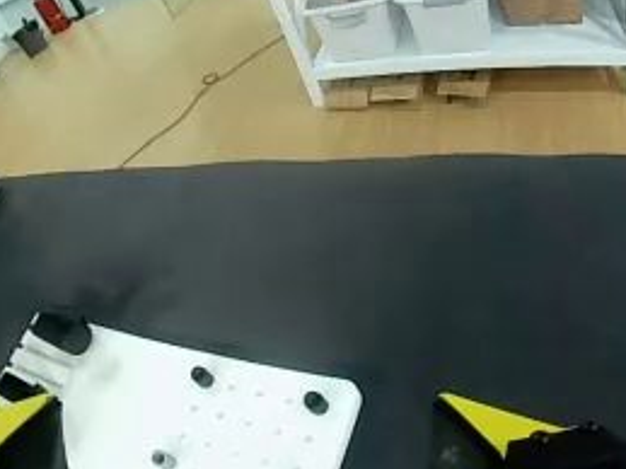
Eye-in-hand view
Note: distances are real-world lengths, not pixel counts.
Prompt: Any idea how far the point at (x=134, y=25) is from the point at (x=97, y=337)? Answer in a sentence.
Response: They're about 3381 millimetres apart.

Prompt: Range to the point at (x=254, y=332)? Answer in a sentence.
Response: It's about 339 millimetres away.

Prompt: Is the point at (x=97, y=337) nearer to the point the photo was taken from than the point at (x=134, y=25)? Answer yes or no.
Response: Yes

